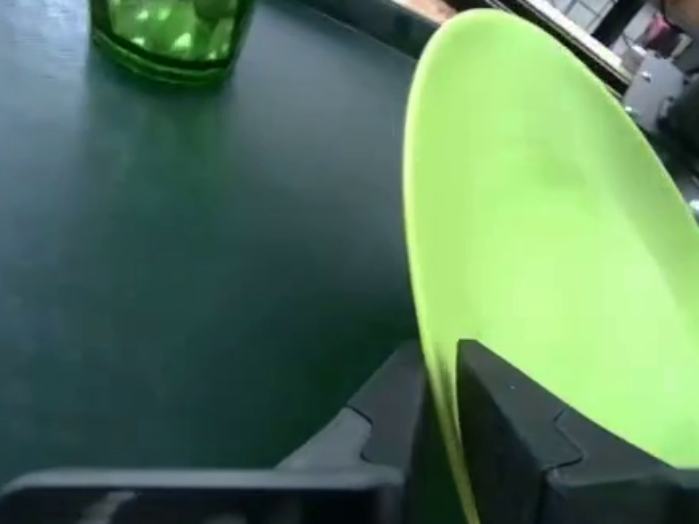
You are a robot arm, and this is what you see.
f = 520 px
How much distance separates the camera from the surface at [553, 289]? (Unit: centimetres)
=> 17.2
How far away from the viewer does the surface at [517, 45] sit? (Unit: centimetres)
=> 17.0
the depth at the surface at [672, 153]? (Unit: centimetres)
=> 36.2
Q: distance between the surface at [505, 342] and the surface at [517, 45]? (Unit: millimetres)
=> 99
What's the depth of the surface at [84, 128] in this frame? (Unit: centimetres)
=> 19.8
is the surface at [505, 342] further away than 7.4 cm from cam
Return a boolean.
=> true
